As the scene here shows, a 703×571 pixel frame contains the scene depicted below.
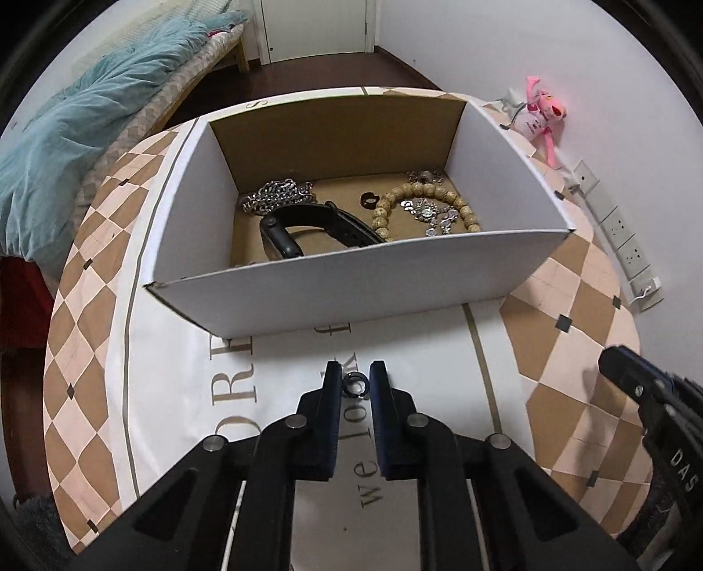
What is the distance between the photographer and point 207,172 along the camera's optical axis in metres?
0.127

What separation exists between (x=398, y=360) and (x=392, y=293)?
4.1 centimetres

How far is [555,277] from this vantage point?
0.159 meters

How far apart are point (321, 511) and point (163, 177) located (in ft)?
1.013

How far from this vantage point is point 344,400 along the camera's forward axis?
129mm

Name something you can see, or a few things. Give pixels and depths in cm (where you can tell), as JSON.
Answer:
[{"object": "small black ring", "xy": [355, 384]}, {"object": "silver chain", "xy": [278, 196]}, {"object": "white cardboard box", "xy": [352, 286], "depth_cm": 10.4}, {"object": "black band", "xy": [307, 223]}, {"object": "dark ring", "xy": [368, 200]}, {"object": "wooden bead bracelet", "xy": [422, 197]}]

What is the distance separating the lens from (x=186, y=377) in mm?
130

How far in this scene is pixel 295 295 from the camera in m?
0.103

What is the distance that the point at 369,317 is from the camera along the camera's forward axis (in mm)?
141

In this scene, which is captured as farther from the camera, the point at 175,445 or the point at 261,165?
the point at 261,165

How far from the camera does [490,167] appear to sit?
5.43 inches

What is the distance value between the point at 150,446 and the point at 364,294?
0.157 meters

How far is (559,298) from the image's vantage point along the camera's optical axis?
0.497ft

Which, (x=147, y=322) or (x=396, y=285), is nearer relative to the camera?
(x=396, y=285)

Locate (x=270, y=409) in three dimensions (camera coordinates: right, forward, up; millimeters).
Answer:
(-42, 125, -57)

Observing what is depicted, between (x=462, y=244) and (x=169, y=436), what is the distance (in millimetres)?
177

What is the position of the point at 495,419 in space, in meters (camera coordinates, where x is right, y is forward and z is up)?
(0.078, 0.122, -0.066)

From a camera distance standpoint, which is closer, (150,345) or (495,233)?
(495,233)
